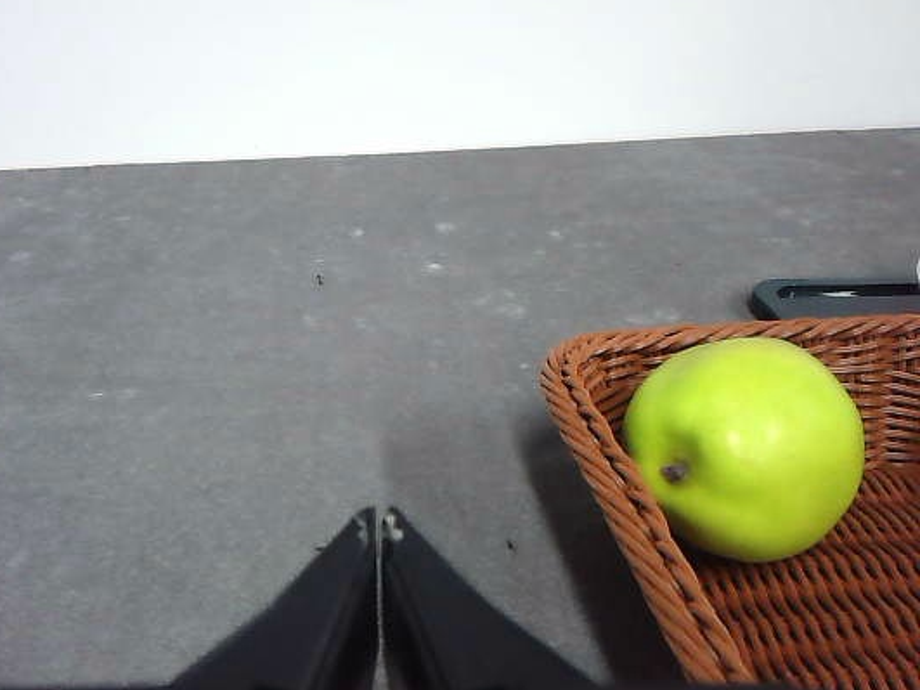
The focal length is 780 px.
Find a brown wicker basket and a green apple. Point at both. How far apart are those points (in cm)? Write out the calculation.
Brown wicker basket: pixel (825, 618), depth ≈ 25.0 cm
Green apple: pixel (740, 427), depth ≈ 23.6 cm
Offset in the image plane ≈ 7.0 cm
Depth offset = 25.0 - 23.6 = 1.4 cm
Total distance = √(offset in the image plane² + depth offset²) = √(7.0² + 1.4²) = 7.1 cm
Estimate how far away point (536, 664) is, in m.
0.082
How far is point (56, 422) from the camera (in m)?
0.374
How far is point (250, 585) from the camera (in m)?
0.286
